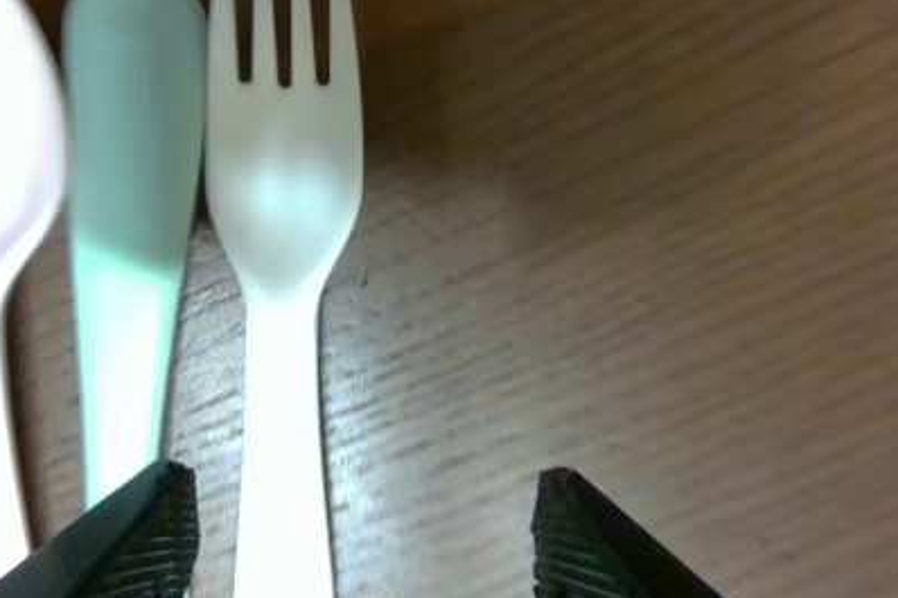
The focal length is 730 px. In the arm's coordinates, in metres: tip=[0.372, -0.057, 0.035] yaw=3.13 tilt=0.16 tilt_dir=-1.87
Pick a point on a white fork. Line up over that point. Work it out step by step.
White fork: pixel (285, 132)
Going straight down, the gripper lands at: (350, 375)
Error right in the image ≈ -0.012 m
Error up in the image ≈ 0.046 m
Image right, in the arm's axes = (cos(yaw), sin(yaw)) = (cos(3.13), sin(3.13)) = (-1.000, 0.012)
Image up, in the arm's axes = (-sin(yaw), cos(yaw)) = (-0.012, -1.000)
Move = error right * image right + error up * image up = -0.012 * (-1.000, 0.012) + 0.046 * (-0.012, -1.000) = (0.011, -0.046) m
Goal = tip + move = (0.372, -0.057) + (0.011, -0.046) = (0.383, -0.103) m
Distance to move = sqrt(0.011^2 + (-0.046)^2) = 0.047 m
Lined up before the move (within 0.02 m)? 0.047 >= 0.02, so no
